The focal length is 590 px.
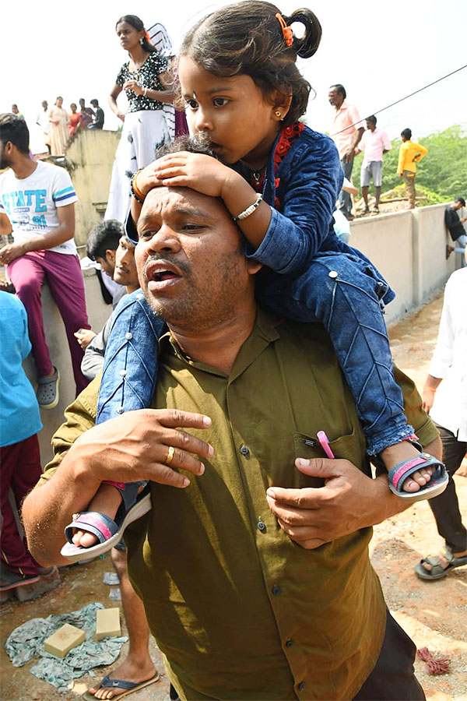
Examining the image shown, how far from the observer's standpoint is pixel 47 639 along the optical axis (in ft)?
12.5

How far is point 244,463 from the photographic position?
5.44 ft

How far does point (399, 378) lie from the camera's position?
190cm

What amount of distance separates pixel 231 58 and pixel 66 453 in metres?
1.25

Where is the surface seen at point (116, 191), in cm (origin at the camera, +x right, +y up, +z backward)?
(-105, 141, -530)

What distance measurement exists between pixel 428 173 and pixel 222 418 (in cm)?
2973

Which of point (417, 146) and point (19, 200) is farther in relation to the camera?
point (417, 146)

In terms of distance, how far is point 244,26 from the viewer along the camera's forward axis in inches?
71.8

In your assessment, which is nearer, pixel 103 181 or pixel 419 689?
pixel 419 689

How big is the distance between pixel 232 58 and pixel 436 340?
9143mm

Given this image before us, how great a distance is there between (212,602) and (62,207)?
12.2 ft

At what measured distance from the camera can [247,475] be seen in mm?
1652

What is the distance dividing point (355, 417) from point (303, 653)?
2.23 feet

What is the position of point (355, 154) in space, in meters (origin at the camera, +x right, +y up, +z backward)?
(2.59, 4.17, -12.64)

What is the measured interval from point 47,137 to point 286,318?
1630cm

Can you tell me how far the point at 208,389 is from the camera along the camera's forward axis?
5.65 ft

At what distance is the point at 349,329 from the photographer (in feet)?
5.53

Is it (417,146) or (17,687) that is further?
(417,146)

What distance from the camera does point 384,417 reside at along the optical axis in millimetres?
1702

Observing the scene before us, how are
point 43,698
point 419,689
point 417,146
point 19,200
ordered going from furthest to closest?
1. point 417,146
2. point 19,200
3. point 43,698
4. point 419,689

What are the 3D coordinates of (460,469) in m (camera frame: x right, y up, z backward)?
(1.55, -0.81, -4.07)

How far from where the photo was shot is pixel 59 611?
4211 millimetres

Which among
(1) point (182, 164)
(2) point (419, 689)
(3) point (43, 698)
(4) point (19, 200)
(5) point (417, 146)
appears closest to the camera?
(1) point (182, 164)
